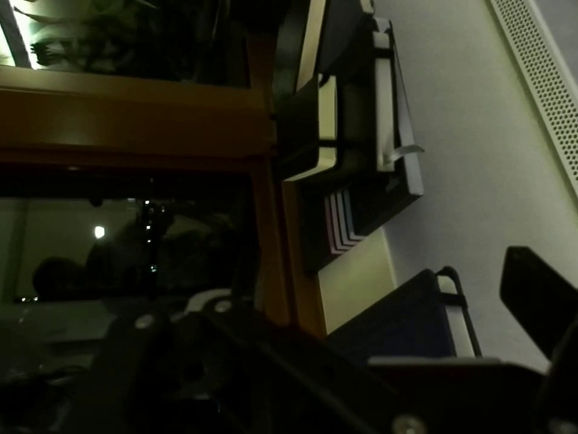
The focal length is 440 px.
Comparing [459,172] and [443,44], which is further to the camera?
[443,44]

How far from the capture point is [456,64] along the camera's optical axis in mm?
427

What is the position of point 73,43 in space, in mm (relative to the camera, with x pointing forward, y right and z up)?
(549, -262, 212)

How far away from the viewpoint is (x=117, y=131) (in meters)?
0.456

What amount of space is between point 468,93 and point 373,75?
0.187 meters

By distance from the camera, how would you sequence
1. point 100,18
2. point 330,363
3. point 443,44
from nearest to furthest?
point 330,363 < point 443,44 < point 100,18

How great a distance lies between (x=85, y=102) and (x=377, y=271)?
0.999ft

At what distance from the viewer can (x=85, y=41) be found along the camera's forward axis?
0.562 m

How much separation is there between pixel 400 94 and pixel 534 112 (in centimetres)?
21.8

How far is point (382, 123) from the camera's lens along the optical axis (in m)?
0.264

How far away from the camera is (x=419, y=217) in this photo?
331 millimetres

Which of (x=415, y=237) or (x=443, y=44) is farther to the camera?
(x=443, y=44)

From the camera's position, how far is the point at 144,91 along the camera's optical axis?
1.396ft

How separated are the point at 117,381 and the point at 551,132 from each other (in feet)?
1.362

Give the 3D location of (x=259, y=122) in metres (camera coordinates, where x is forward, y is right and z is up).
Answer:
(0.472, -0.031, 0.101)

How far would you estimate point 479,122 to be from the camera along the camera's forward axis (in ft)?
1.297

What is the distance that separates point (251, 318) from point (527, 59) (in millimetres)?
418

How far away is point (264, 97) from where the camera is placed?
0.465 meters

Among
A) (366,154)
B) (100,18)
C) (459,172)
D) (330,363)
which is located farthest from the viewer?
(100,18)

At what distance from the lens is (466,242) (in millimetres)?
330

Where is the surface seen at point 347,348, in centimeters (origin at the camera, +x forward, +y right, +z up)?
(31.1, 4.2, -9.3)

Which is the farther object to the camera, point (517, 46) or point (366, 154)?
point (517, 46)

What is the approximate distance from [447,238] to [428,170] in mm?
63
